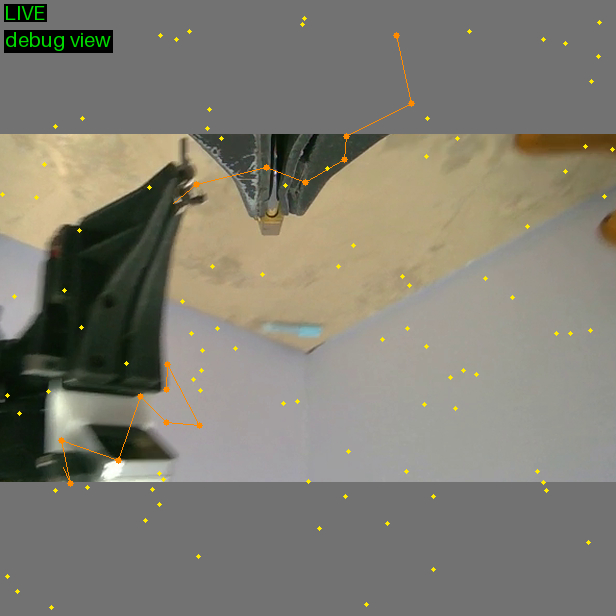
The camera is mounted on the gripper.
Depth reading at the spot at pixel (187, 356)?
Around 83.2 cm.

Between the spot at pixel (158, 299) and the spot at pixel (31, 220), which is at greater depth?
The spot at pixel (31, 220).

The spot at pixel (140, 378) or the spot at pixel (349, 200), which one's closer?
The spot at pixel (140, 378).

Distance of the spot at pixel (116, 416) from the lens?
Around 24.1 cm.

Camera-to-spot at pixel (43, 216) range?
Around 63.6 cm.

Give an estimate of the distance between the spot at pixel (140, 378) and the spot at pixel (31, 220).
Around 55.5 cm.

